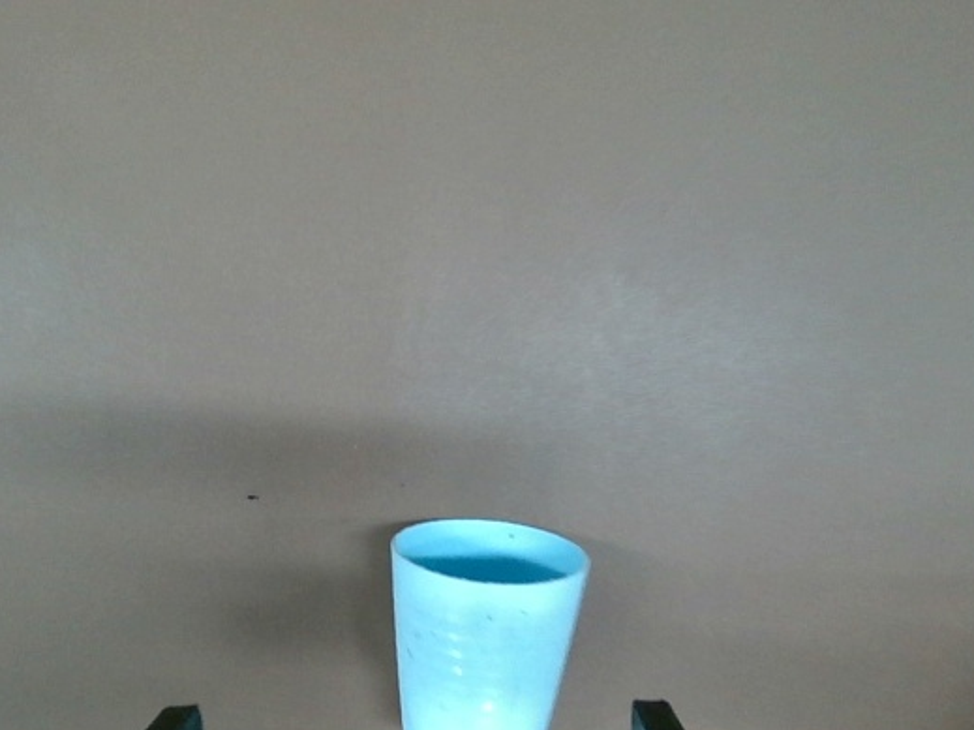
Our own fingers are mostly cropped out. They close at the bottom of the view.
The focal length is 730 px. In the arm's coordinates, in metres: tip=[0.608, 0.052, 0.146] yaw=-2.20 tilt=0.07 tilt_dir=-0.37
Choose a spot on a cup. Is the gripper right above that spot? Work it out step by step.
Cup: pixel (488, 592)
Where the gripper would land: (436, 619)
Error right in the image ~ 0.017 m
Error up in the image ~ 0.011 m
Image right, in the arm's axes = (cos(yaw), sin(yaw)) = (cos(-2.20), sin(-2.20)) = (-0.589, -0.808)
Image up, in the arm's axes = (-sin(yaw), cos(yaw)) = (0.808, -0.589)
Move = error right * image right + error up * image up = 0.017 * (-0.589, -0.808) + 0.011 * (0.808, -0.589) = (-0.001, -0.020) m
New position = tip + move = (0.608, 0.052) + (-0.001, -0.020) = (0.607, 0.032) m
Length of the move = sqrt((-0.001)**2 + (-0.020)**2) = 0.02002 m
Lined up (within 0.02 m)? 0.02002 >= 0.02, so no
